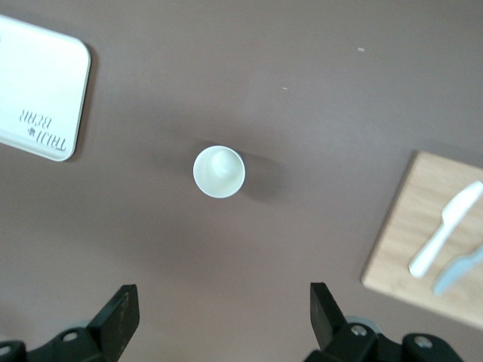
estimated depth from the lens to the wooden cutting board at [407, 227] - 18.2 inches
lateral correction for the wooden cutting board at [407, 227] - right
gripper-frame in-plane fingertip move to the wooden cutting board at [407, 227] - right: 10.9 inches / down: 1.9 inches
